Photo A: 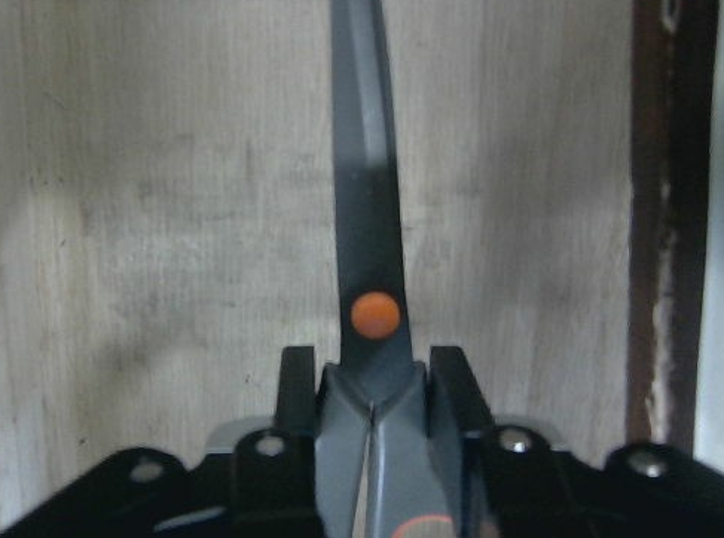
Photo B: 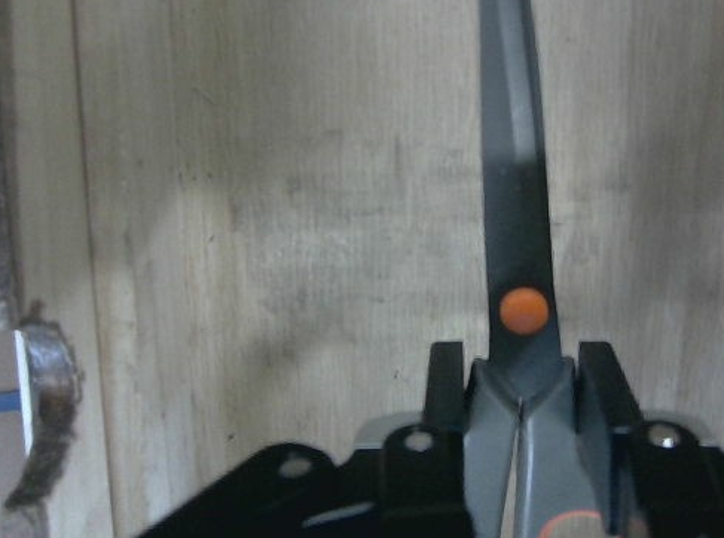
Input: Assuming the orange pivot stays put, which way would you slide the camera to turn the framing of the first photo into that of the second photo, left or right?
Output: Left
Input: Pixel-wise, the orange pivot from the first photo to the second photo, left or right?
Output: Right
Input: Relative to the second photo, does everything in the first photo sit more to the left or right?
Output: Left
